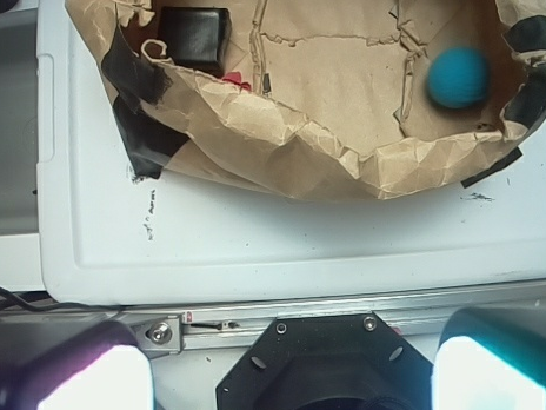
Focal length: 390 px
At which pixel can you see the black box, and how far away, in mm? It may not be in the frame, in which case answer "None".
(193, 37), 252 millimeters
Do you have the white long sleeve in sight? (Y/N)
N
